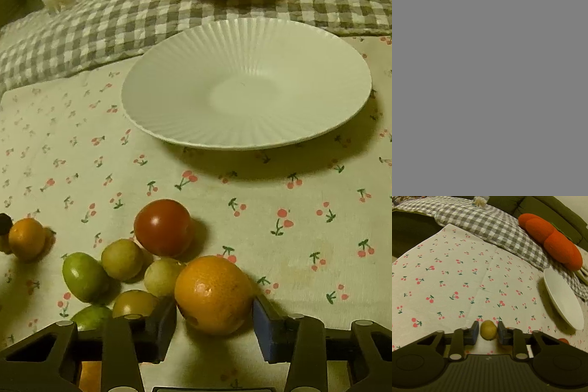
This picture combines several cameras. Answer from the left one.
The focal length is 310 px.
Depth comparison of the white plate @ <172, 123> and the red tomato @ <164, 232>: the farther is the white plate.
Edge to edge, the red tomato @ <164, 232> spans 3.7 centimeters.
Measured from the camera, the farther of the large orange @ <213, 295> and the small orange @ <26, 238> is the small orange.
